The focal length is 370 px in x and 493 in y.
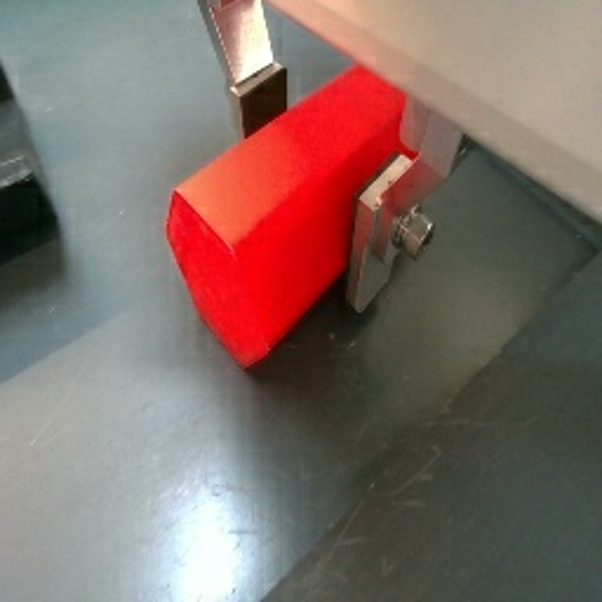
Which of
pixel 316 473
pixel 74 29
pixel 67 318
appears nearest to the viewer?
pixel 316 473

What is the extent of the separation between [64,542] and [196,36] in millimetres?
234

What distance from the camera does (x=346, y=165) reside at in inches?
4.77

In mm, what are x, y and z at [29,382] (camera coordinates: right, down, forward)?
(-90, 21, 124)

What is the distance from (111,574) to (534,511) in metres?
0.105

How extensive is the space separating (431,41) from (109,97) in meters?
0.197

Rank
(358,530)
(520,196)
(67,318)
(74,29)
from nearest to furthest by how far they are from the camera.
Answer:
(358,530) < (67,318) < (520,196) < (74,29)

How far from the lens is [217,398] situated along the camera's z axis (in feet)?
0.407

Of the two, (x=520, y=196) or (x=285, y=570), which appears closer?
(x=285, y=570)

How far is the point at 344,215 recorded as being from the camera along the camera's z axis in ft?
0.416

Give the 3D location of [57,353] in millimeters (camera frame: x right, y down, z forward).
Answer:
(-84, 14, 129)

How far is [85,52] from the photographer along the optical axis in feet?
0.753

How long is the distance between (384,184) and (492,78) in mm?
51

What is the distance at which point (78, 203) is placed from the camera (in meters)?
0.165

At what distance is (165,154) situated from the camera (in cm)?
18.5

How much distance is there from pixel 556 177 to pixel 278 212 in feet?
0.218

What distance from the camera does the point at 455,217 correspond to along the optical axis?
17.2cm

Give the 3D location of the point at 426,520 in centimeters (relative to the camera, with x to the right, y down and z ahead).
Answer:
(3.1, 3.9, 8.5)

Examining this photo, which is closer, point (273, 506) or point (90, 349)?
point (273, 506)

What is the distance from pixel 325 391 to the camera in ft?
0.417

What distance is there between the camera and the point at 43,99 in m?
0.202

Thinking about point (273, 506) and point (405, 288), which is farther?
point (405, 288)

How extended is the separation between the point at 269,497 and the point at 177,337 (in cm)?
5.5
